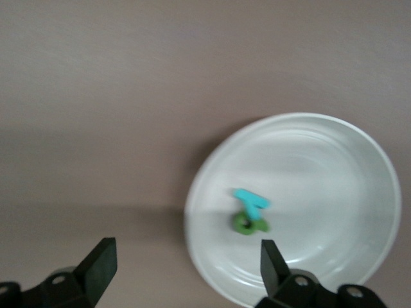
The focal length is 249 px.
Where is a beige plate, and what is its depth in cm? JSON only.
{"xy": [334, 193], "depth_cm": 24.5}
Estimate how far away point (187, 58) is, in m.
0.218
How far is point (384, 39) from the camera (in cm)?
22.3
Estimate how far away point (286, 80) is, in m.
0.226
